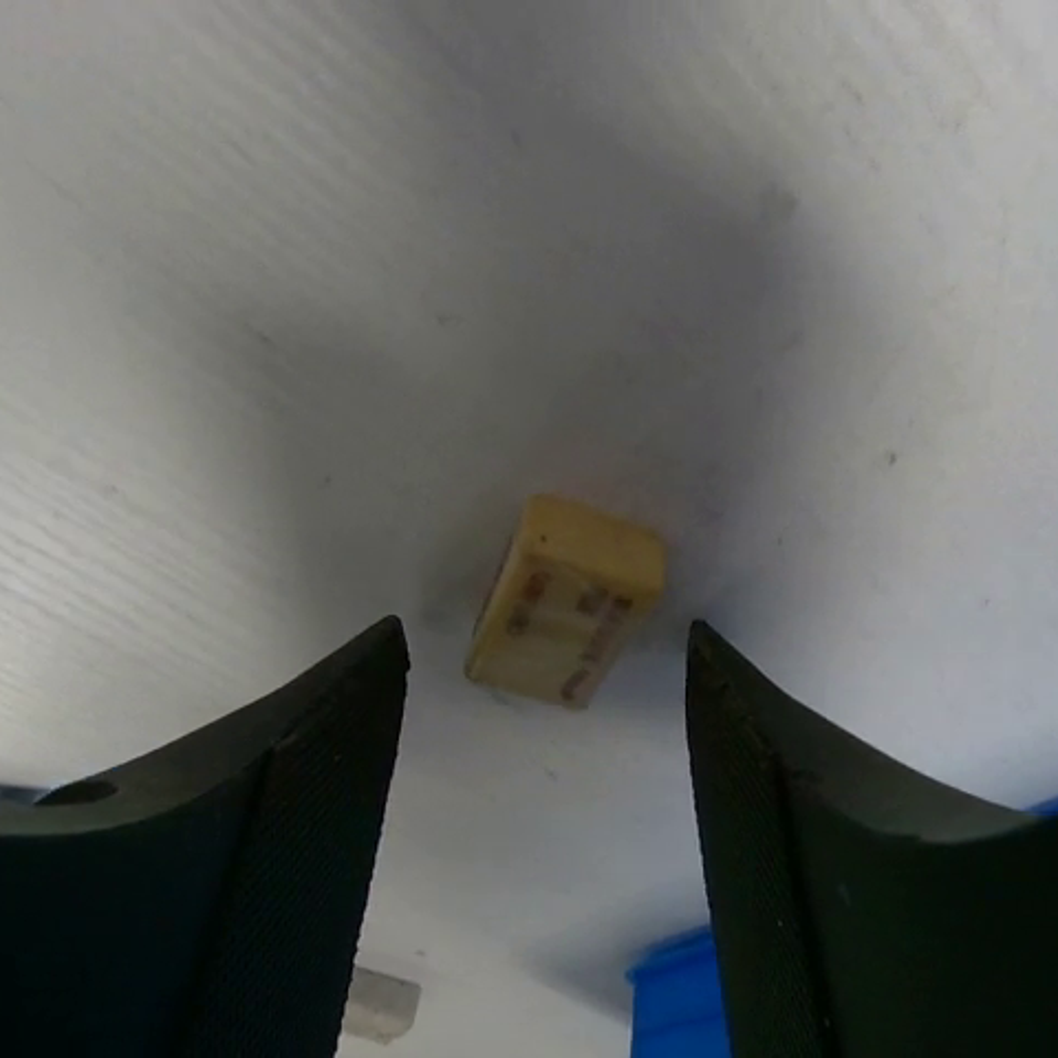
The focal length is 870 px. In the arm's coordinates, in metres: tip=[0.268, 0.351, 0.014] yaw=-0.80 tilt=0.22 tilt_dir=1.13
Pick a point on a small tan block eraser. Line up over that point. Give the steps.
Small tan block eraser: pixel (565, 598)
Where the gripper would land: (543, 638)
Error right in the image ≈ 0.005 m
Error up in the image ≈ 0.019 m
Image right, in the arm's axes = (cos(yaw), sin(yaw)) = (cos(-0.80), sin(-0.80)) = (0.697, -0.717)
Image up, in the arm's axes = (-sin(yaw), cos(yaw)) = (0.717, 0.697)
Move = error right * image right + error up * image up = 0.005 * (0.697, -0.717) + 0.019 * (0.717, 0.697) = (0.017, 0.010) m
Target = tip + move = (0.268, 0.351) + (0.017, 0.010) = (0.285, 0.361) m
Distance to move = sqrt(0.017^2 + 0.010^2) = 0.01972 m
Lined up to begin with (within 0.02 m)? 0.01972 < 0.02, so yes
